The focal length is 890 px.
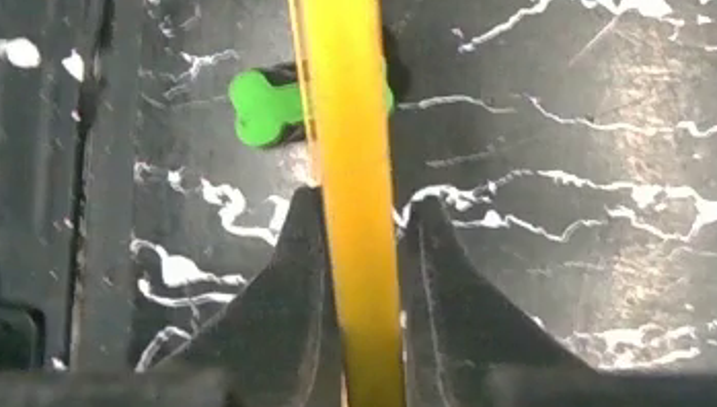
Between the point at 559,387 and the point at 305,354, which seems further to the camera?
the point at 305,354

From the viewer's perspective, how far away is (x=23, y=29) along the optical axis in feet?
1.486

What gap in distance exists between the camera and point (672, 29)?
38.8 centimetres

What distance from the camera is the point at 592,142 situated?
1.316 ft

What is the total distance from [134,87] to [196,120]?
3.7cm

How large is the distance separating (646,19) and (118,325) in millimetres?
295

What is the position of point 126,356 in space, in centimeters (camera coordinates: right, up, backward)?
(-11.5, -7.5, -46.0)

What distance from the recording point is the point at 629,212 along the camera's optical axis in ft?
1.319

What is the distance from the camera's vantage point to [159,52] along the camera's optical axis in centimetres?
43.8

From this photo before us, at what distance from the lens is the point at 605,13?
1.289 ft

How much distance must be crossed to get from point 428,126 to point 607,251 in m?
0.100

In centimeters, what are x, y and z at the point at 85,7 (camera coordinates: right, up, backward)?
(-13.7, 9.9, -44.6)

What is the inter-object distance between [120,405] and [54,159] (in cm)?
44.7

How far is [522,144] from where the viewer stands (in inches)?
16.05

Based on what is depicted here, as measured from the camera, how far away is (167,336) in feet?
1.489

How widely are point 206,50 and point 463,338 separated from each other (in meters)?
0.365

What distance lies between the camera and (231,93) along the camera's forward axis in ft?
1.343

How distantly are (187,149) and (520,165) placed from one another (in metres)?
0.161

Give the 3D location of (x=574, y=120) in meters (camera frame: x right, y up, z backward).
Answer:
(0.099, 0.038, -0.402)
